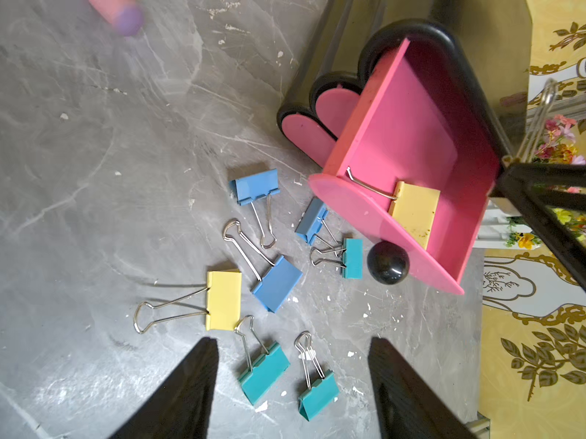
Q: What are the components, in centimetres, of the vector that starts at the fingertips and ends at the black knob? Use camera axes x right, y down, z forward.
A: 7.1, -1.8, 8.4
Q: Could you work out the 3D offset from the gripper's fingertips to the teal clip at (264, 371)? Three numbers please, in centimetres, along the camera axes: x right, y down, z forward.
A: -2.5, 9.9, 15.3
